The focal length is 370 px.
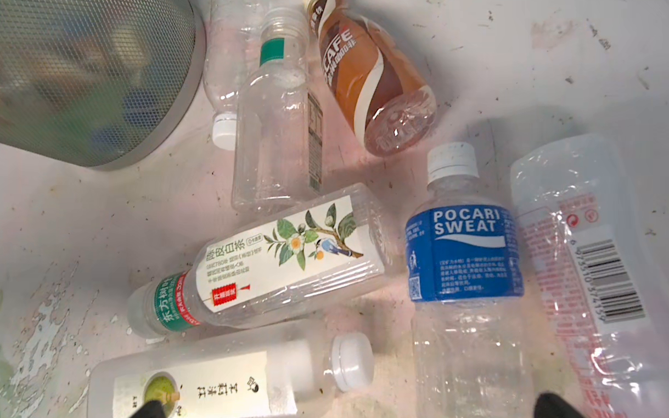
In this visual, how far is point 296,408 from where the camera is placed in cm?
21.5

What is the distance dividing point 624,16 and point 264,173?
0.272 meters

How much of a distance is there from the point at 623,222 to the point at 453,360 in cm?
10.4

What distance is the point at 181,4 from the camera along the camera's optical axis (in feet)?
1.217

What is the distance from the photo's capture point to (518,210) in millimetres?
205

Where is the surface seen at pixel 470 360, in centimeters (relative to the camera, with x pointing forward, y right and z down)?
(18.4, 6.8, 7.1)

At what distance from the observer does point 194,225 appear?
35.0cm

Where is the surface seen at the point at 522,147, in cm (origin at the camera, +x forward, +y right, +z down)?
(25.5, 13.2, -4.0)

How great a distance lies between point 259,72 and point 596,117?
247mm

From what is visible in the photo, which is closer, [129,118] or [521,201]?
[521,201]

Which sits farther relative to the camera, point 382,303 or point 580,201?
point 382,303

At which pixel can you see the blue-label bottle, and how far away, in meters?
(466, 294), 0.190 meters

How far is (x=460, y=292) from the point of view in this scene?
0.628 ft

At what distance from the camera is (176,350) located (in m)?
0.250

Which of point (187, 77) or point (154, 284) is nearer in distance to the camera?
point (154, 284)

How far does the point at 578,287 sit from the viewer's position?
181 millimetres

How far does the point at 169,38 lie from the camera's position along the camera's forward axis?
351 millimetres

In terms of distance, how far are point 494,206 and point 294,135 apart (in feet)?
0.451
